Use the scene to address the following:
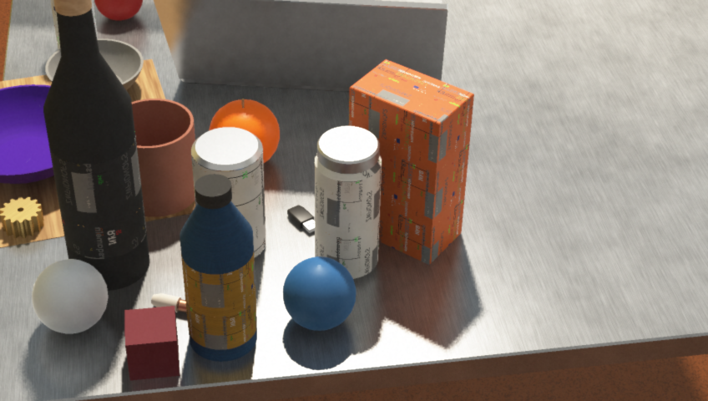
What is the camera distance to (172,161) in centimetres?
122.8

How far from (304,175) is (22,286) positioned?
0.31 meters

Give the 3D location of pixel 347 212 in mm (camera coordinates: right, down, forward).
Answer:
(-6, 11, 1136)

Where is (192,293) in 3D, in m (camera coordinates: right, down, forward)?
(-0.138, 0.080, 1.070)

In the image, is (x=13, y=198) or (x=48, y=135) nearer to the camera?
(x=48, y=135)

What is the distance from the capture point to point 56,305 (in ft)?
3.58

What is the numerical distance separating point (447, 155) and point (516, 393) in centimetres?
110.1

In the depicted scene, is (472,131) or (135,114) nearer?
(135,114)

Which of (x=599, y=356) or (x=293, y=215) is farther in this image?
(x=293, y=215)

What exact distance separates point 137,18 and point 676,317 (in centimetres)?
77.3

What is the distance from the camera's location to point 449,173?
1169 mm

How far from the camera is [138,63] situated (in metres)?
1.43

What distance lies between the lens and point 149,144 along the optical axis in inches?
51.36

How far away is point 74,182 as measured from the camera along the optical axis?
110.0cm

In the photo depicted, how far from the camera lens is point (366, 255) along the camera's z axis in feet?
3.86

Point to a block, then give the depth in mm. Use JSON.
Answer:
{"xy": [152, 342], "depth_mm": 1067}

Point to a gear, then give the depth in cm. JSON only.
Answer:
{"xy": [22, 217], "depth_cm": 122.7}

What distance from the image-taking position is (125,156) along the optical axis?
3.612 feet

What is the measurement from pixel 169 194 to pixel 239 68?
22.3 cm
